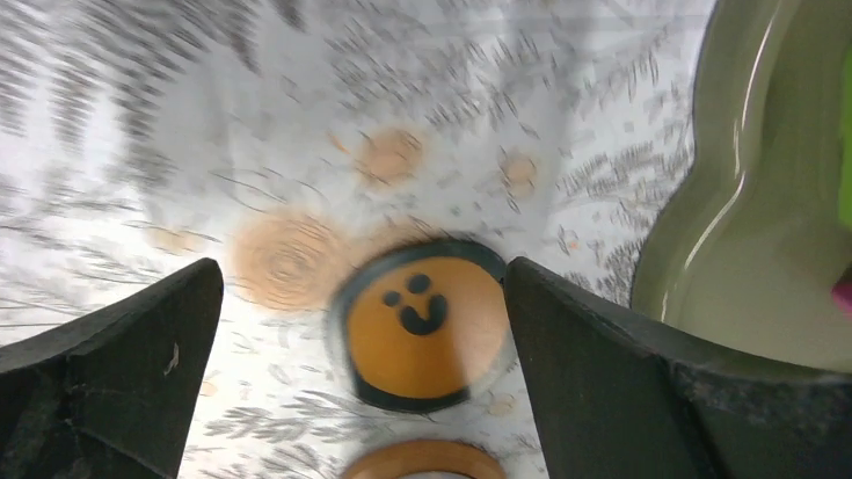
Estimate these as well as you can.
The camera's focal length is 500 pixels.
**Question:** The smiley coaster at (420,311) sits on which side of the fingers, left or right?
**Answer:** For the smiley coaster at (420,311), it's right.

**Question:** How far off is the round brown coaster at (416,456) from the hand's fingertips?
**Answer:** Roughly 136 millimetres.

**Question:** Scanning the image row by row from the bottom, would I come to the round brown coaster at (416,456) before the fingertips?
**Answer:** Yes.

